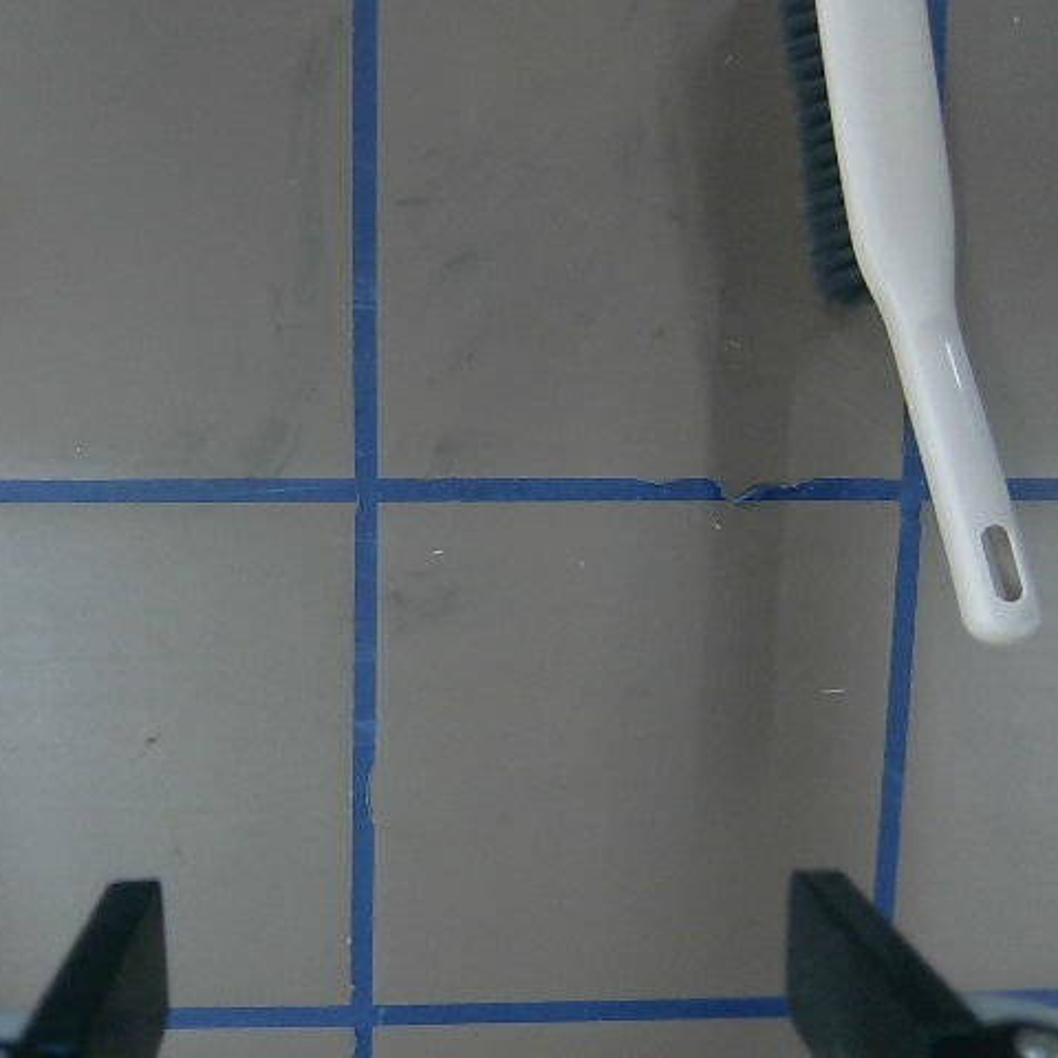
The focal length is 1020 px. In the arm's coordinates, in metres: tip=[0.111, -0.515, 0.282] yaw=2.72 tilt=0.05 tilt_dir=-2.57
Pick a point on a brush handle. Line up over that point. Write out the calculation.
Brush handle: at (878, 54)
Spot straight below the gripper: (407, 629)
Gap right in the image ~ 0.172 m
Gap up in the image ~ 0.218 m
Image right, in the arm's axes = (cos(yaw), sin(yaw)) = (cos(2.72), sin(2.72)) = (-0.912, 0.409)
Image up, in the arm's axes = (-sin(yaw), cos(yaw)) = (-0.409, -0.912)
Move = gap right * image right + gap up * image up = 0.172 * (-0.912, 0.409) + 0.218 * (-0.409, -0.912) = (-0.246, -0.128) m
Target = tip + move = (0.111, -0.515) + (-0.246, -0.128) = (-0.135, -0.643) m
Distance to move = sqrt((-0.246)**2 + (-0.128)**2) = 0.277 m
Lined up before the move (within 0.02 m)? 0.277 >= 0.02, so no
